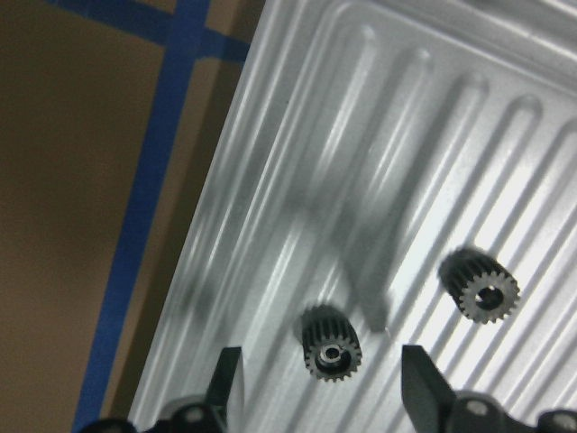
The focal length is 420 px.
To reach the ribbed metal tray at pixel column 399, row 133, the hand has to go right.
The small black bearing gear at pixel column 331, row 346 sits 1 centimeter from the gripper's fingertips.
